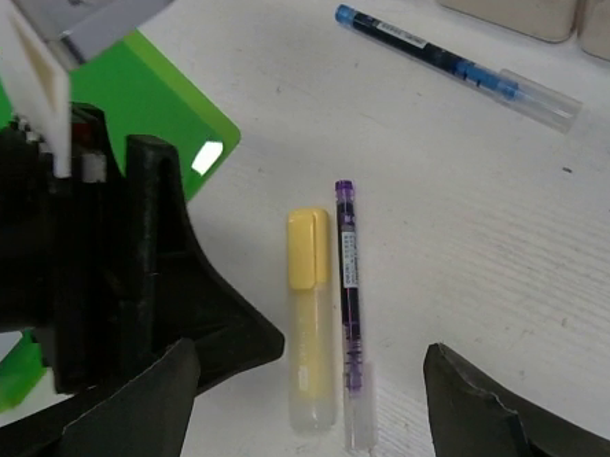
how far ahead of the gripper tips is the blue pen at column 456, row 65 along its axis
A. 4 inches
B. 7 inches
B
Is the blue pen at column 456, row 65 positioned to the left or right of the gripper in this frame?
A. left
B. right
B
